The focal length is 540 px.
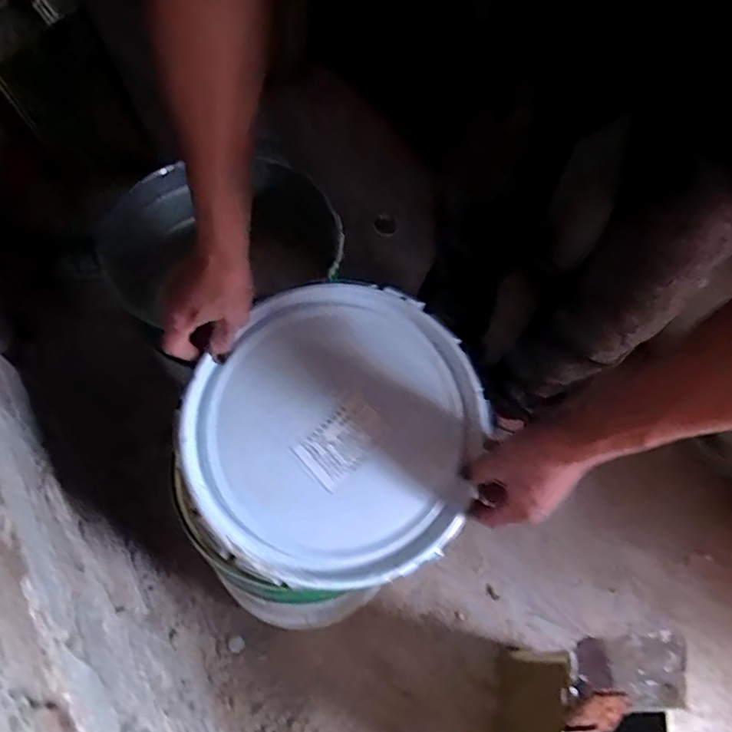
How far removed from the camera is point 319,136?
107.6 centimetres

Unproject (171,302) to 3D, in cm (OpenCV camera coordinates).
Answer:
(-30.8, -10.0, 84.9)

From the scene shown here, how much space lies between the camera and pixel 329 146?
106.7 cm

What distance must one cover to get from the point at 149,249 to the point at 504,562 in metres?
0.71

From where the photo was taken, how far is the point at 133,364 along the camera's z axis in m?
0.94

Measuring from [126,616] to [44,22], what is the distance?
2.411 ft

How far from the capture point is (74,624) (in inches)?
18.72

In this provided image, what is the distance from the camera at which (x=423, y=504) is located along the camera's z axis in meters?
0.52

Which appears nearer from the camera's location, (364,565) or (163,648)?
(364,565)

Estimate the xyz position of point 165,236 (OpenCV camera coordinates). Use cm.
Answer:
(-29.4, -19.0, 78.5)

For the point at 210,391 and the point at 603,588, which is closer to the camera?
the point at 210,391

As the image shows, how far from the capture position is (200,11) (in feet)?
1.04

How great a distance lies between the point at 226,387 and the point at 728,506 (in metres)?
0.85

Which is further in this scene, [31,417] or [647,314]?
[31,417]

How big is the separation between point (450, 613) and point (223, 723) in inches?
13.32

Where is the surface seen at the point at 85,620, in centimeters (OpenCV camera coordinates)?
(-26.0, 23.6, 50.1)

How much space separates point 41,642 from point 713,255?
63.1 centimetres

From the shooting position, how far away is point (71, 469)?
0.85m

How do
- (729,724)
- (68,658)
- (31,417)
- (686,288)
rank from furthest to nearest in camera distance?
1. (729,724)
2. (31,417)
3. (686,288)
4. (68,658)

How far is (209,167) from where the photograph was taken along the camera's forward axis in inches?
15.29

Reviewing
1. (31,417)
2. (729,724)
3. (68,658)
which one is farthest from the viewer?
(729,724)

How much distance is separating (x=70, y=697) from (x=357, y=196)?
94.3cm

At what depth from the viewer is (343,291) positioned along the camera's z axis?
0.57 m
